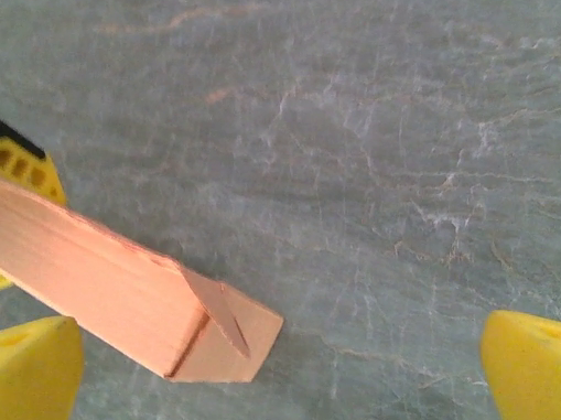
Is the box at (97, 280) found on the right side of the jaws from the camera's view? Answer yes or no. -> no
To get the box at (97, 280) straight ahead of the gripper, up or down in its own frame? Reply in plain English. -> For pointing at the box at (97, 280), the required vertical shift in the gripper's own frame is down.
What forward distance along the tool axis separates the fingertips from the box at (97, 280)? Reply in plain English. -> Measured along the approach axis, the fingertips are short of the box at (97, 280) by 7.7 cm.
